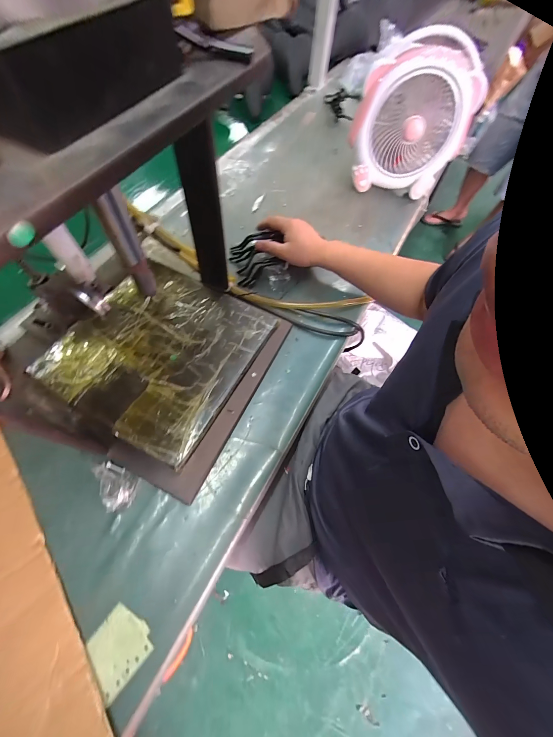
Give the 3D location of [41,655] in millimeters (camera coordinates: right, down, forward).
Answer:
(-260, 317, 309)

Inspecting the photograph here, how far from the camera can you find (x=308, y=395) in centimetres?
50.0

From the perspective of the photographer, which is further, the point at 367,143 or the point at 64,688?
the point at 367,143

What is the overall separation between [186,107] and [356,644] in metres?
1.329

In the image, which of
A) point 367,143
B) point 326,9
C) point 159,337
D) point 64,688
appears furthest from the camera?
point 326,9

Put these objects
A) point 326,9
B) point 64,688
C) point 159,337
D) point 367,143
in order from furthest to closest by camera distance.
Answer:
1. point 326,9
2. point 367,143
3. point 159,337
4. point 64,688

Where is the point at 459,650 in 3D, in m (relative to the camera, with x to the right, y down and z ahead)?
(0.111, 0.172, 0.171)

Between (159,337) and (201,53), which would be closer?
(201,53)

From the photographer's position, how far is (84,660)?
31.1 cm

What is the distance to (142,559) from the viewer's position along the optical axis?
37.0cm

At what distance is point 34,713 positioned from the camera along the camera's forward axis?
28.7 centimetres

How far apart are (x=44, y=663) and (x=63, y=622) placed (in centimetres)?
3.4

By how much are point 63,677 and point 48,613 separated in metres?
0.065

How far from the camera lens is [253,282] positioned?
57.6cm

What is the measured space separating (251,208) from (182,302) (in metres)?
0.343

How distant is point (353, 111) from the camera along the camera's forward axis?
881 mm

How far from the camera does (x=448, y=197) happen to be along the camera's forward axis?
1.664m

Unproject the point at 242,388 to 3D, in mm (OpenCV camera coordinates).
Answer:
(-58, 33, 470)

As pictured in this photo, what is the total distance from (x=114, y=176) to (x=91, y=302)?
0.357 metres

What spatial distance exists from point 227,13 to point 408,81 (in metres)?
0.584

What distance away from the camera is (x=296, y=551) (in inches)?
17.56

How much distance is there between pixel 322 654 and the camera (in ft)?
2.953

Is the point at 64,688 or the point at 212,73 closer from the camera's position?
the point at 212,73
